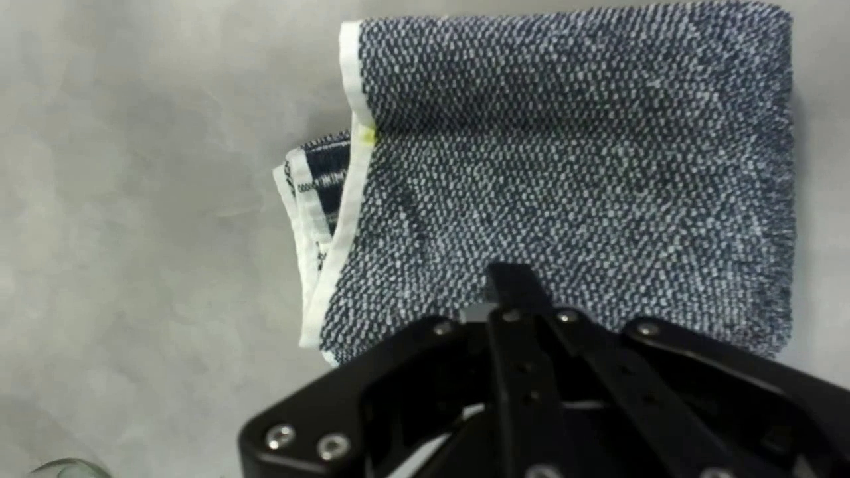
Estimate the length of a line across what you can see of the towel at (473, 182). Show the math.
Real span ≈ 24.1 cm
Opposite edges: (278, 185), (793, 178)
Span in pixels = √((793 − 278)² + (185 − 178)²) = 515 px
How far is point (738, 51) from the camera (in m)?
0.180
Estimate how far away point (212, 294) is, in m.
0.324
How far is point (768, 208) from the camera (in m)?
0.190
